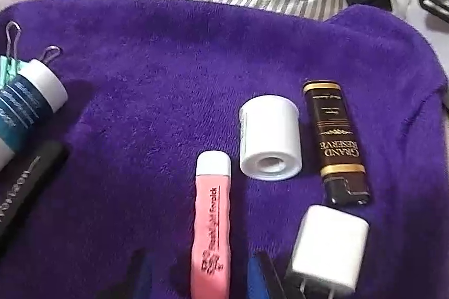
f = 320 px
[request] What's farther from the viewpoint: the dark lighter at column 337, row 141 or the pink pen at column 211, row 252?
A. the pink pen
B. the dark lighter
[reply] B. the dark lighter
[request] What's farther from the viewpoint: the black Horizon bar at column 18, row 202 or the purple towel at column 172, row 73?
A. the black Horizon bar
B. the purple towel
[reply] B. the purple towel
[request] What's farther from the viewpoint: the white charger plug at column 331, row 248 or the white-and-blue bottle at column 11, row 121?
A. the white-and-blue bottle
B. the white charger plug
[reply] A. the white-and-blue bottle
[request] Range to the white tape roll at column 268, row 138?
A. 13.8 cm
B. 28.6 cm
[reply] A. 13.8 cm
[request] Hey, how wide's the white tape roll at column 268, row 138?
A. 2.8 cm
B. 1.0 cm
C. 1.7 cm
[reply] A. 2.8 cm
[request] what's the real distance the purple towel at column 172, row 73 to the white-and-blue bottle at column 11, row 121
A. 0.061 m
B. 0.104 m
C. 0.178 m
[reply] B. 0.104 m
